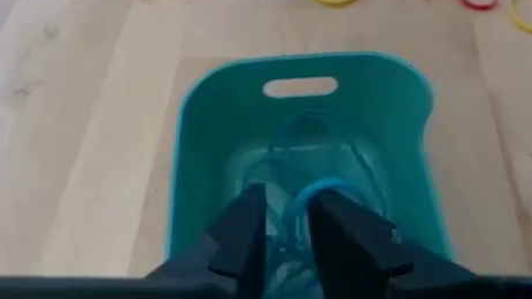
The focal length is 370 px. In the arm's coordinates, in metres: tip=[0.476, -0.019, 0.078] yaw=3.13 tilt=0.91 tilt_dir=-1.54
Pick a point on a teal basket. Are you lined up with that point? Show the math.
Teal basket: at (378, 104)
Going straight down, the gripper lands at: (284, 267)
Error right in the image: about 0.045 m
Error up in the image: about 0.064 m
Image right, in the arm's axes = (cos(yaw), sin(yaw)) = (cos(3.13), sin(3.13)) = (-1.000, 0.012)
Image up, in the arm's axes = (-sin(yaw), cos(yaw)) = (-0.012, -1.000)
Move = error right * image right + error up * image up = 0.045 * (-1.000, 0.012) + 0.064 * (-0.012, -1.000) = (-0.046, -0.063) m
Target = tip + move = (0.476, -0.019) + (-0.046, -0.063) = (0.430, -0.082) m
Distance to move = sqrt((-0.046)^2 + (-0.063)^2) = 0.078 m
Lined up (within 0.02 m)? 0.078 >= 0.02, so no
